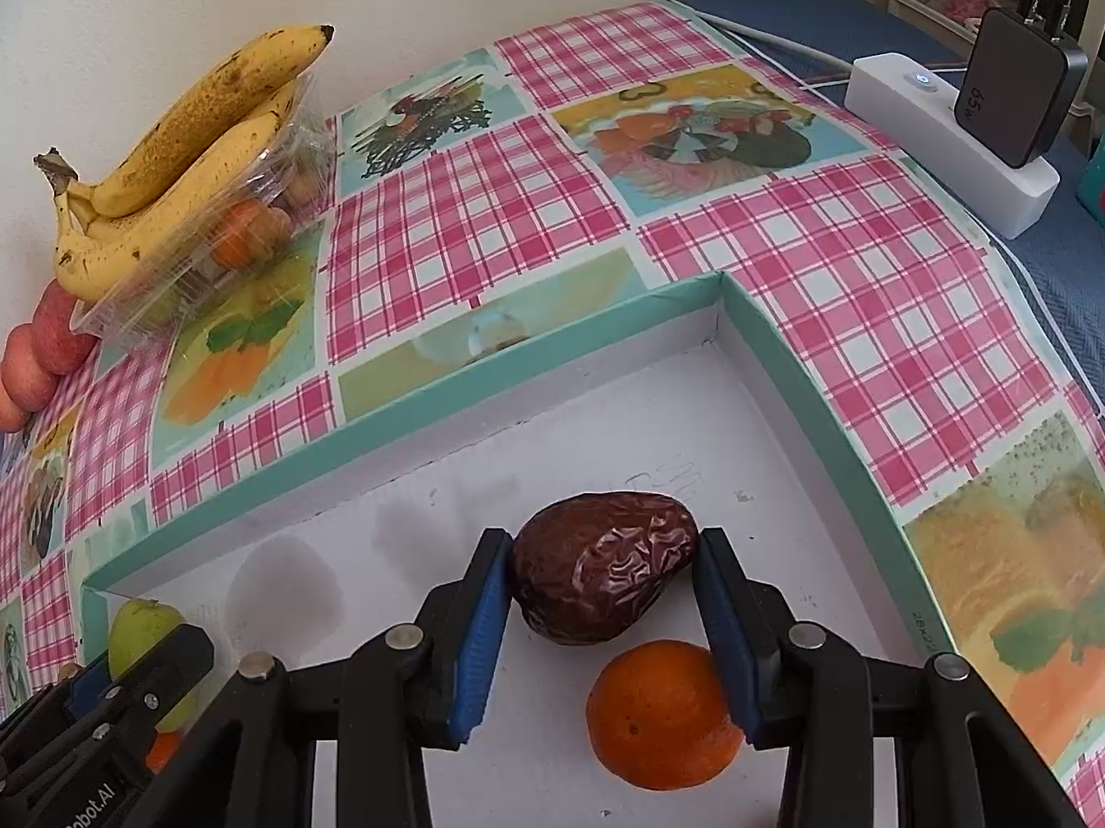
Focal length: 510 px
### What's the grasp width for the wrinkled brown date @ (x=606, y=568)?
4cm.

### Does the white power strip @ (x=945, y=136) or the mandarin @ (x=662, y=713) sit farther from the camera?
The white power strip.

